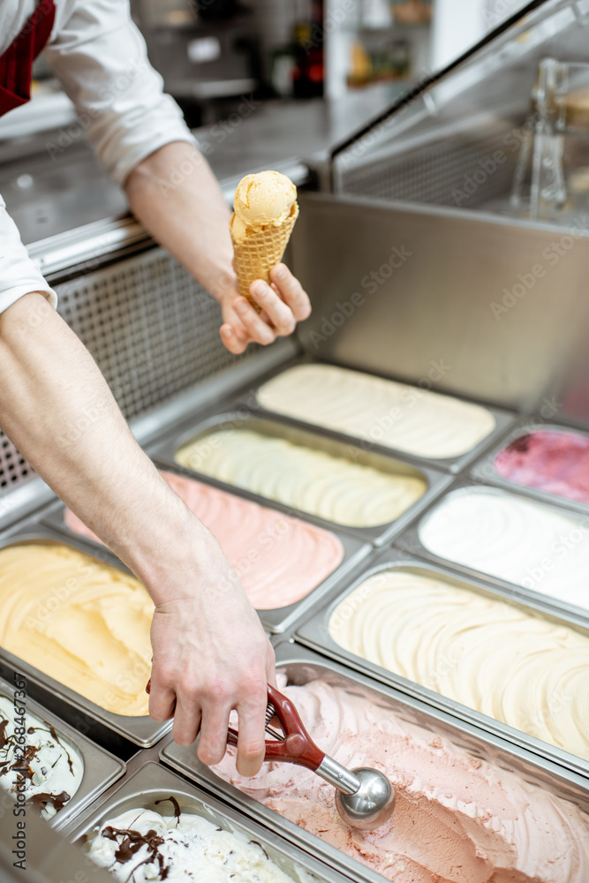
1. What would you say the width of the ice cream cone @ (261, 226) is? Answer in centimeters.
5.6 cm
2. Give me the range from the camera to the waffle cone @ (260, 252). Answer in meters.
1.075 m
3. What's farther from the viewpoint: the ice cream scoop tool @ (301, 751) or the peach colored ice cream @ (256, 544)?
the peach colored ice cream
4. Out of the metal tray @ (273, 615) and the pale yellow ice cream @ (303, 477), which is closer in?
the metal tray
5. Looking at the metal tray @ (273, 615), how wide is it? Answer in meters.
0.178 m
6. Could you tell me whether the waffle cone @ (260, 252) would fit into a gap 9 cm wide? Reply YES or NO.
YES
